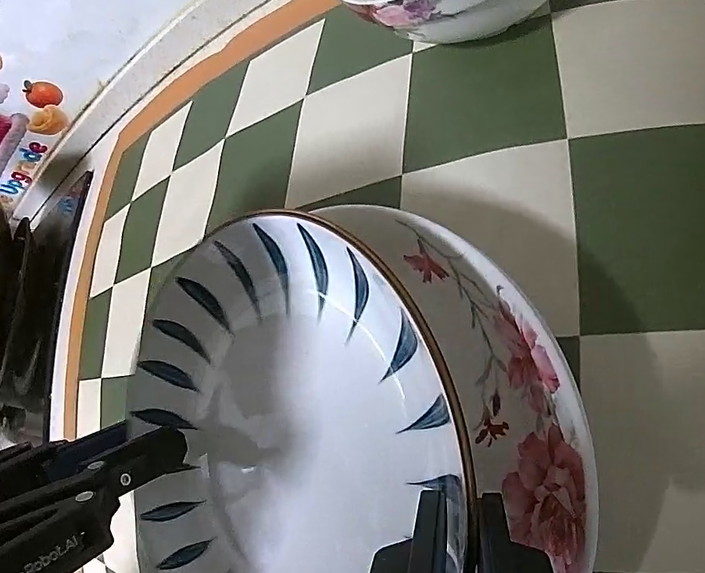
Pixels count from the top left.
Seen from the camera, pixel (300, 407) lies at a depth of 7 inches.
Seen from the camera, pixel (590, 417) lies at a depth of 5 inches.
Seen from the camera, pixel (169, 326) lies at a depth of 8 inches.
